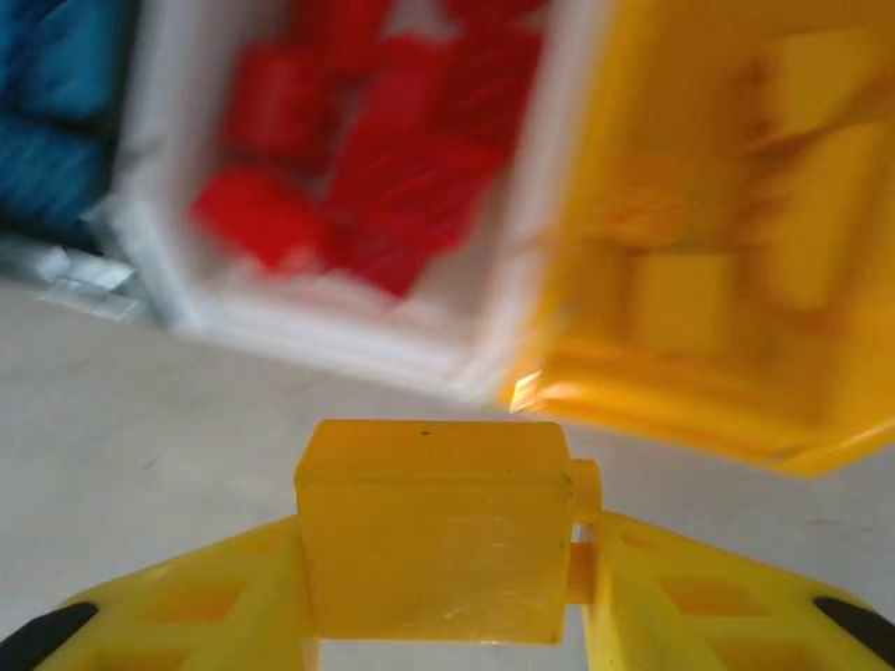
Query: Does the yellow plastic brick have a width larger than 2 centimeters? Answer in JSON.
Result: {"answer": true}
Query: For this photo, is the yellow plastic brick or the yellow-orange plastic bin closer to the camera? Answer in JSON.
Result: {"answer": "yellow plastic brick"}
